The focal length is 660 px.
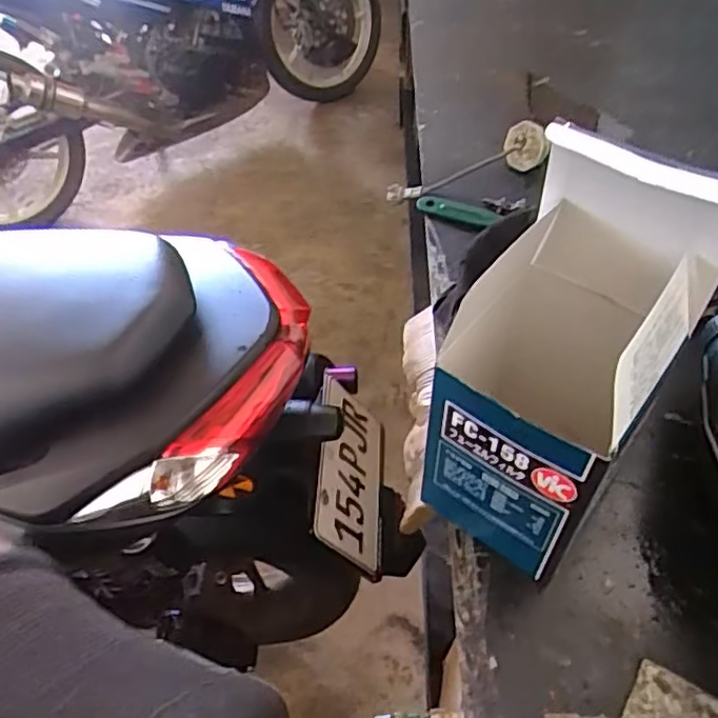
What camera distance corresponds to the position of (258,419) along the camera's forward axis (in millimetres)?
641

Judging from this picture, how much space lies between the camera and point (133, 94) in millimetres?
2537

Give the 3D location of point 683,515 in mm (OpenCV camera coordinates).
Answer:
(238, 115, 484)

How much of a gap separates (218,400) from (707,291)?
424mm

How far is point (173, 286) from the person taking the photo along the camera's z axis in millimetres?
662

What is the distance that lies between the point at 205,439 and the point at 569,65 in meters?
1.165

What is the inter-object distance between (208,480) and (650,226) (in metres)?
0.432

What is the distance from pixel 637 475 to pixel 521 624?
0.164 meters

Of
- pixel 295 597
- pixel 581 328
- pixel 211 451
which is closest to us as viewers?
pixel 581 328

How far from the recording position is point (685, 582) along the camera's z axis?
448mm

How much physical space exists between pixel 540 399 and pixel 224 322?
33.8 cm

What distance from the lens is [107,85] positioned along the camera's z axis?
2.486m

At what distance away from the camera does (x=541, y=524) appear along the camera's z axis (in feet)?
1.290

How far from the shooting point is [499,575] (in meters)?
0.441

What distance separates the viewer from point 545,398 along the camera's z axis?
1.491 ft

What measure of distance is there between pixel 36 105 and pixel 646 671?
235.0cm

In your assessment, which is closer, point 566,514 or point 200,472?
point 566,514

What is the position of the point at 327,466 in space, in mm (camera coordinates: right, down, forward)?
(-40, 140, 854)

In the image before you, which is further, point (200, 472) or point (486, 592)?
point (200, 472)

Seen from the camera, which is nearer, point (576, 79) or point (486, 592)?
point (486, 592)

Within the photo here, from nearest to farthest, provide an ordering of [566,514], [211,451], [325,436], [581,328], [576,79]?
[566,514]
[581,328]
[211,451]
[325,436]
[576,79]

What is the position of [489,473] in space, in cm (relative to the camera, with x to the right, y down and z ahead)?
(7.8, 6.8, 39.4)

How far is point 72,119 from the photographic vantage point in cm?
227.2
